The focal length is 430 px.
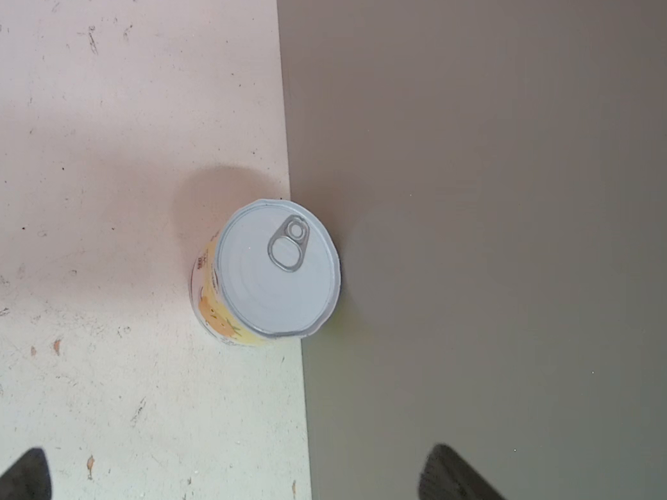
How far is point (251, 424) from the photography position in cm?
26.7

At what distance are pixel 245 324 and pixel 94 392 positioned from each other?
9.8 centimetres

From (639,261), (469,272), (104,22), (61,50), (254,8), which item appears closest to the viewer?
(639,261)

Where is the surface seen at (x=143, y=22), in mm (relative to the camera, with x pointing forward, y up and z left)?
(297, 162, 143)

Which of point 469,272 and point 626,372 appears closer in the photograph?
point 626,372

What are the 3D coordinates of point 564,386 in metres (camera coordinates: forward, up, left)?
(0.154, -0.039, -0.068)

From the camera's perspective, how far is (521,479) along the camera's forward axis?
16.4cm

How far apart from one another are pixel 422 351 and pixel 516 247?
6.0 cm

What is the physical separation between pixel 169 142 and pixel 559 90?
0.225 metres

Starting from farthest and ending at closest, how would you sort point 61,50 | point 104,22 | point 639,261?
point 104,22
point 61,50
point 639,261

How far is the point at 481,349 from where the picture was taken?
17.9cm

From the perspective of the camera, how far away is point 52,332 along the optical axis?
0.219 m

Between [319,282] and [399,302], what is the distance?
48mm

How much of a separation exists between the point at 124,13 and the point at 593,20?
28.9 cm

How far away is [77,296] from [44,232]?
0.139 ft

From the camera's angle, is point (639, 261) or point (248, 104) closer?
point (639, 261)

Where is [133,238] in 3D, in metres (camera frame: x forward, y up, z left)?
(0.256, 0.007, 0.128)

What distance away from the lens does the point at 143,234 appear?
25.9 centimetres

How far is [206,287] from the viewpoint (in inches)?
9.48

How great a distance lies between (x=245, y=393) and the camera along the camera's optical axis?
27.0 cm

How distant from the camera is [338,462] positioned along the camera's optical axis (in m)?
0.254

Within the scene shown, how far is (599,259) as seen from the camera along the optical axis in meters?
0.148

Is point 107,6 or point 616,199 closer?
point 616,199
